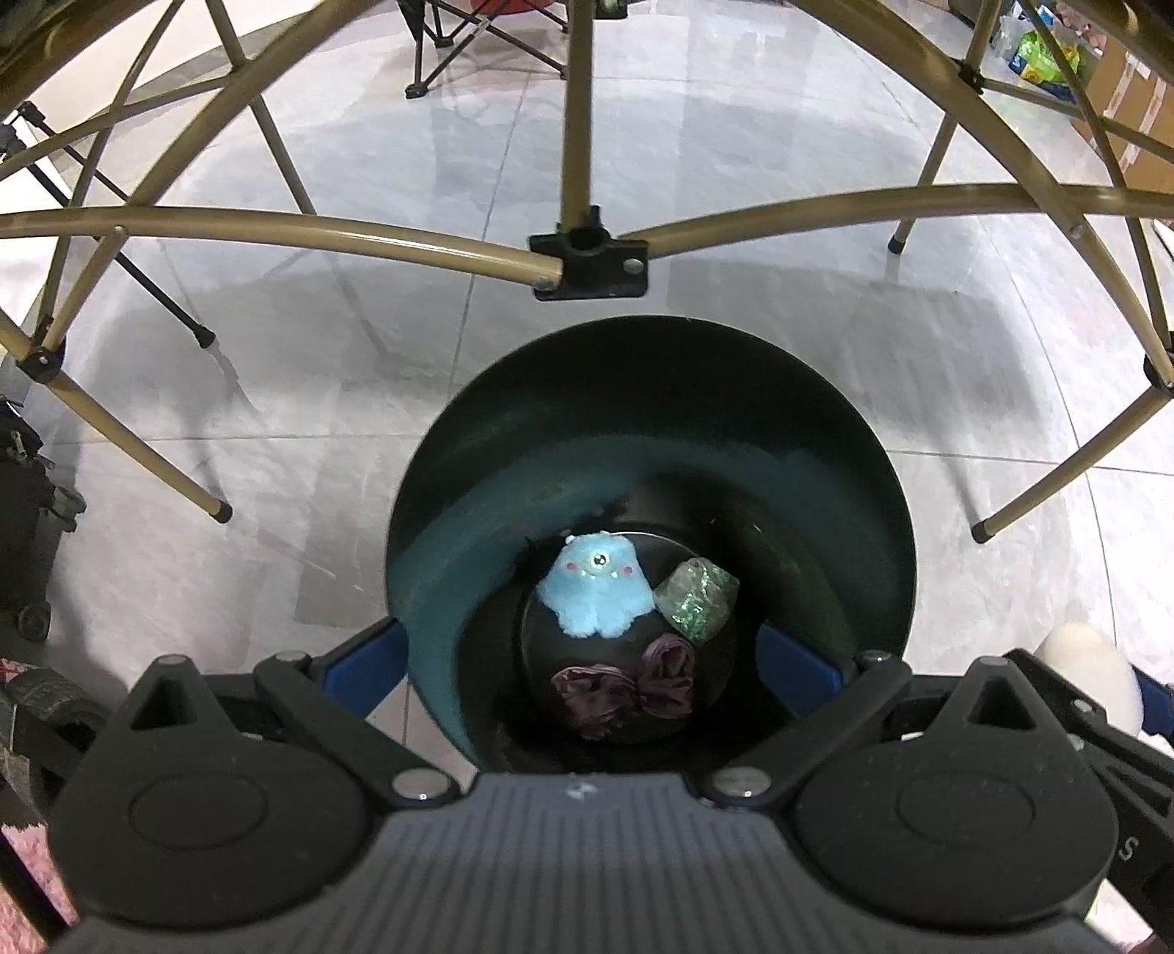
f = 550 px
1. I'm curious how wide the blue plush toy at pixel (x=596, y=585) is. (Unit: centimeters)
My estimate is 8.3 centimeters.
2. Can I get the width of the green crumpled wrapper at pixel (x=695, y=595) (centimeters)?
Looks like 6.0 centimeters.
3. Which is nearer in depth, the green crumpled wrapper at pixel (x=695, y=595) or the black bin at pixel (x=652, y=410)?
It looks like the black bin is nearer.
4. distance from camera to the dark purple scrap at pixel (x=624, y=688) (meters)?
The camera is 0.410 meters from the dark purple scrap at pixel (x=624, y=688).
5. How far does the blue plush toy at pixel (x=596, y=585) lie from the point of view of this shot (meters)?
Somewhere near 0.435 meters.
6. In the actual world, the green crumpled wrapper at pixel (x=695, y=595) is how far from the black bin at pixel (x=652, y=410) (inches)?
It comes to 6.9 inches.
